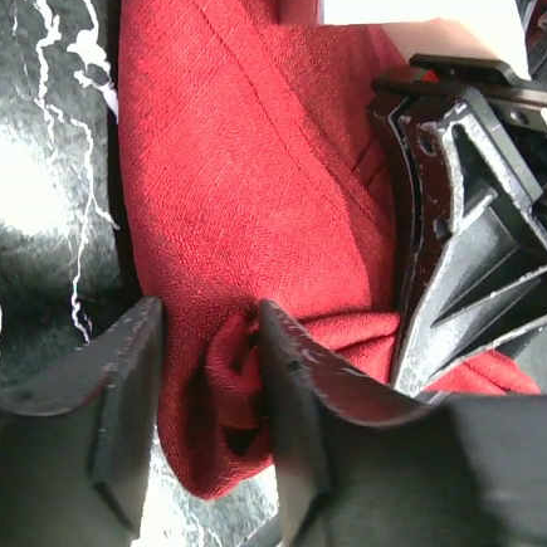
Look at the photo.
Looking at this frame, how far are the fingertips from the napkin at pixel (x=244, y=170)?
roughly 48 millimetres
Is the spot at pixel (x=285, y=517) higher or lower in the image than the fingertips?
lower
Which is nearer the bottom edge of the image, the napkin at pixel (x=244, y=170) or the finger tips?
the finger tips
